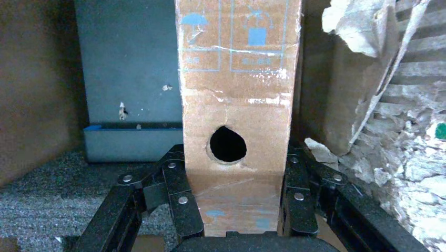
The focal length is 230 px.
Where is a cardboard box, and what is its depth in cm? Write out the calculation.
Location: (239, 94)
Opposite edges: (182, 118), (290, 118)
Size in the image = 290 - 182 = 108 px
Actual size: about 4.9 cm
Depth = focal length * actual size / size in the image = 230 * 4.9 / 108 = 10.4 cm
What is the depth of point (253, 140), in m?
0.106
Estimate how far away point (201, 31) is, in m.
0.093
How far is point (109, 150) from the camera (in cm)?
30.4
